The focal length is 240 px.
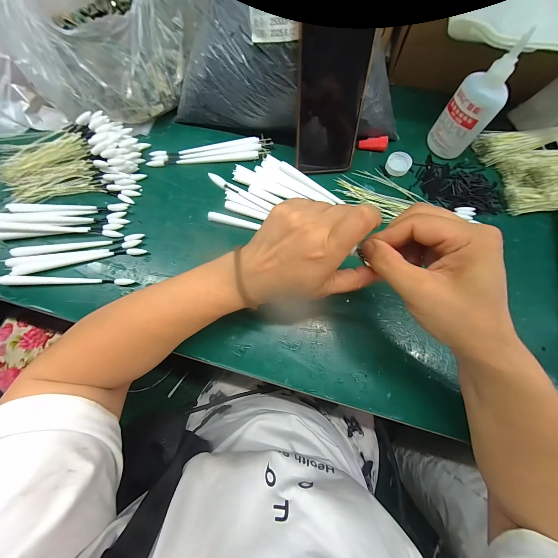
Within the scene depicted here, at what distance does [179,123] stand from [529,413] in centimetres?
51.8

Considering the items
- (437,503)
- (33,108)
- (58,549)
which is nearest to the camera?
(58,549)

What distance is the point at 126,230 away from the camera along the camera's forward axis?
1.037ft

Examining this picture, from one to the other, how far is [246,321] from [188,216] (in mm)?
165

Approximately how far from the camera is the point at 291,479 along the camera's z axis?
24.3cm

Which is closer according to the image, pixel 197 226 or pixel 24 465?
pixel 24 465

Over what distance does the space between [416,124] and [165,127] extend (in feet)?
1.291

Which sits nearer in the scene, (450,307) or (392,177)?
(450,307)

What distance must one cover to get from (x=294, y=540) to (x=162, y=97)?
0.536 meters

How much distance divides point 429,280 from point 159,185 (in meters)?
0.352

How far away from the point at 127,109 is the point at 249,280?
0.347 meters

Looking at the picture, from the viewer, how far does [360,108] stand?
0.282 metres

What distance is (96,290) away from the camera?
11.59 inches

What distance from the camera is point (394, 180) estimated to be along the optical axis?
33.9 cm

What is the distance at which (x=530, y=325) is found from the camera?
0.275 m

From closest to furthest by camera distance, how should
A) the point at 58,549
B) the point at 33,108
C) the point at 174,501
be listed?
the point at 58,549 < the point at 174,501 < the point at 33,108

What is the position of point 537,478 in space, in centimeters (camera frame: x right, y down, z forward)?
(19.2, 14.8, 17.5)

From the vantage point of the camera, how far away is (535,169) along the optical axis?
31.2cm

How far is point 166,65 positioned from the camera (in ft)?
1.093

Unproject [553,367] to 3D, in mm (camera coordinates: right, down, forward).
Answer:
(306, 99, 262)

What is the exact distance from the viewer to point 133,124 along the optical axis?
36.6cm

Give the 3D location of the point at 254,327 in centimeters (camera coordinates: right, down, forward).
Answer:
(-2.9, 5.7, 27.6)

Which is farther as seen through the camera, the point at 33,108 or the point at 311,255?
the point at 33,108
